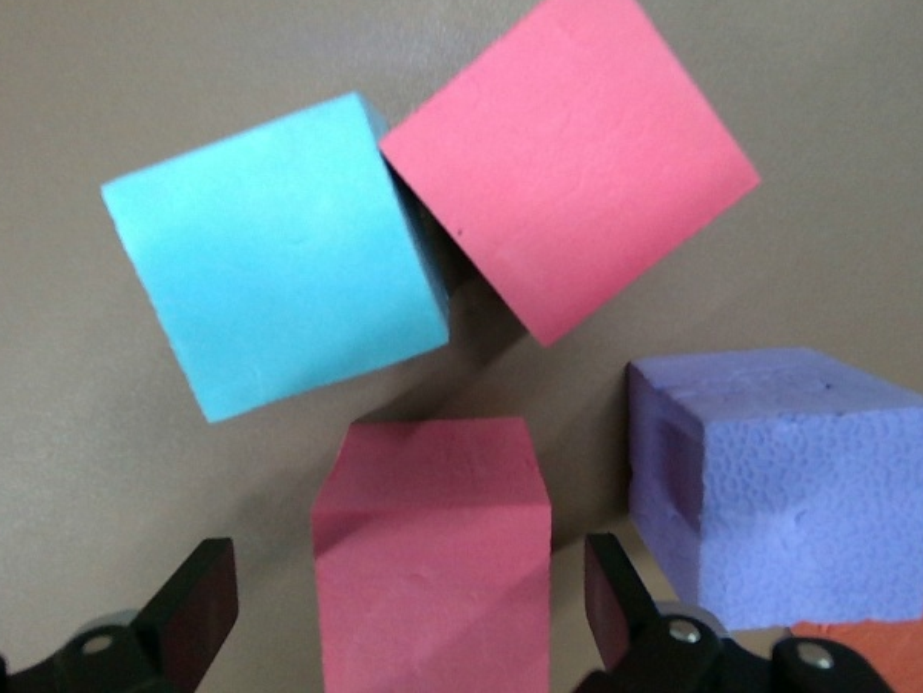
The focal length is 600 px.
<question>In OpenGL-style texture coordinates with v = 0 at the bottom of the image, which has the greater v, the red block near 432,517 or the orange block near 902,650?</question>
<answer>the red block</answer>
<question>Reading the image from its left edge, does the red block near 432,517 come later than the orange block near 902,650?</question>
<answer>no</answer>
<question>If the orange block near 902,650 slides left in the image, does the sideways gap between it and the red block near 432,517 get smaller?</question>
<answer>yes</answer>
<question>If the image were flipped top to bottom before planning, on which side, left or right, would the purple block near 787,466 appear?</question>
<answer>right</answer>
